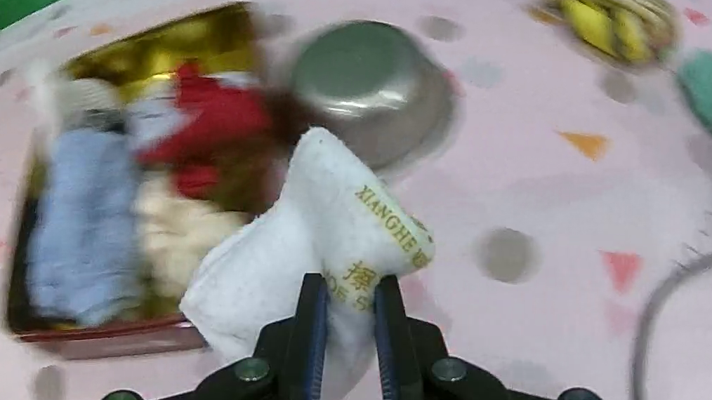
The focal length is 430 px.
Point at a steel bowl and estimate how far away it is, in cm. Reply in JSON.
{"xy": [364, 82], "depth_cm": 25.2}
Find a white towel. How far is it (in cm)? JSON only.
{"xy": [333, 222], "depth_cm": 12.5}
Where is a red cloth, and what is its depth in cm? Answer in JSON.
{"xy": [224, 114], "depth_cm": 21.1}
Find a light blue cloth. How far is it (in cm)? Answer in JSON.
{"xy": [83, 237], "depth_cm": 19.7}
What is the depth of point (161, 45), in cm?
32.2
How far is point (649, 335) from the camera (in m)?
0.18
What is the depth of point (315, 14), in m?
0.36
